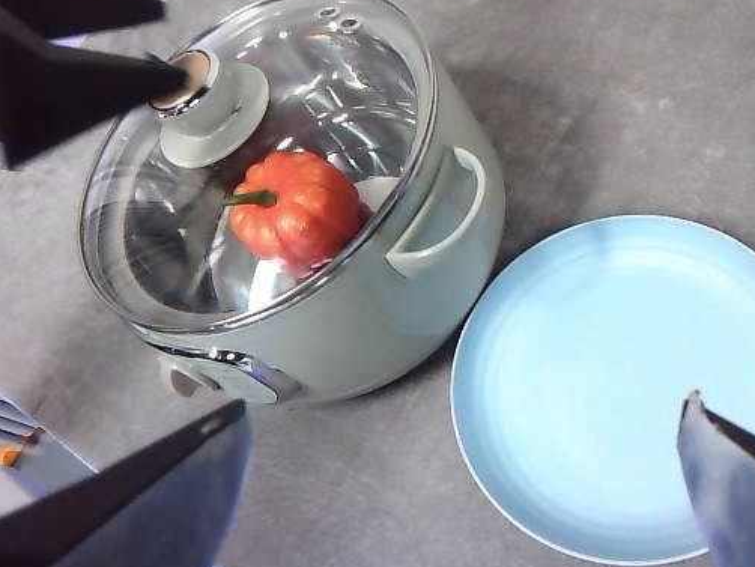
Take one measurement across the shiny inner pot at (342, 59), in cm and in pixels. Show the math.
Actual size ≈ 23.1 cm
Opposite edges: (126, 317), (390, 6)
Apparent size = √((390 − 126)² + (317 − 6)²) = 408 px
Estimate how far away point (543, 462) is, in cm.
38.9
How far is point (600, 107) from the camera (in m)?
0.488
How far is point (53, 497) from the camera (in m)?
0.090
